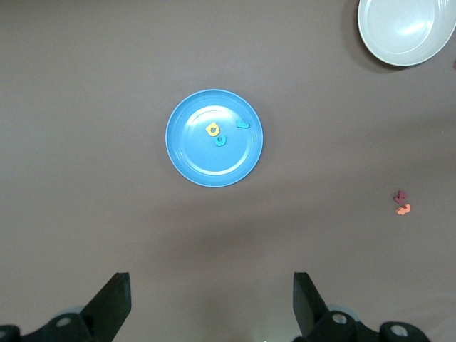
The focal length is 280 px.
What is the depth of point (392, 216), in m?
0.620
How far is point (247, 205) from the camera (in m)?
0.607
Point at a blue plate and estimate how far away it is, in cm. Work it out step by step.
Position in the image: (214, 131)
Edge pixels: (179, 103), (248, 172)
Apparent size = √((248 - 179)² + (172 - 103)²) = 98 px
Actual size ≈ 19.7 cm
Depth = focal length × actual size / apparent size = 280 × 19.7 / 98 = 56.3 cm
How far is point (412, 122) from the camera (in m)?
0.587
